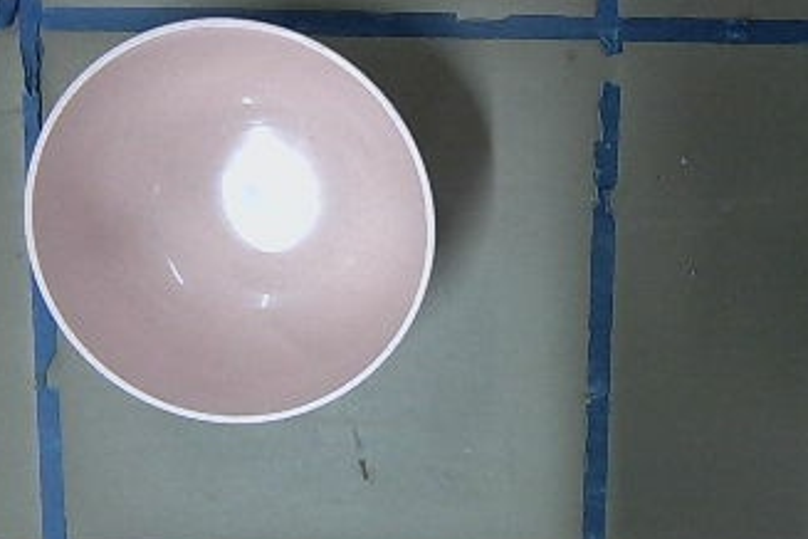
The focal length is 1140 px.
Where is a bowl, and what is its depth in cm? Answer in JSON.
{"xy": [231, 221], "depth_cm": 47.8}
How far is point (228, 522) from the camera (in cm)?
50.7
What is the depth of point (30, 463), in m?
0.50
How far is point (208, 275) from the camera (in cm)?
47.9
